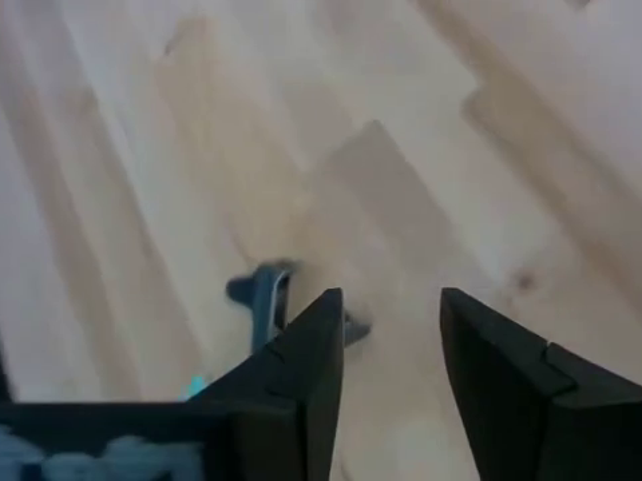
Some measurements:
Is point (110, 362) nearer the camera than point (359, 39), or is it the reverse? The nearer to the camera, of point (110, 362) and point (359, 39), is point (359, 39).
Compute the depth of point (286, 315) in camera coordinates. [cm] The depth of point (286, 315) is 20.0 centimeters.
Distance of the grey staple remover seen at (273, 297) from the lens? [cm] The grey staple remover seen at (273, 297) is at a depth of 18.7 centimeters.
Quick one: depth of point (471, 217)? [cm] Along the camera's viewing axis, point (471, 217) is 16.7 centimeters out.
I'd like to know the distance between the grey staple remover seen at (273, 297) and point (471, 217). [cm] As the crow flies, the grey staple remover seen at (273, 297) to point (471, 217) is 8.8 centimeters.
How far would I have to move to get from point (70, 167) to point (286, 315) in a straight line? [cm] Straight-line distance, point (70, 167) to point (286, 315): 18.3 centimeters.
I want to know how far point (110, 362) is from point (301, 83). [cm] Measured point to point, point (110, 362) and point (301, 83) are 17.9 centimeters apart.
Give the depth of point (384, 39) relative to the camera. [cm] The range from the camera to point (384, 39) is 19.5 centimeters.
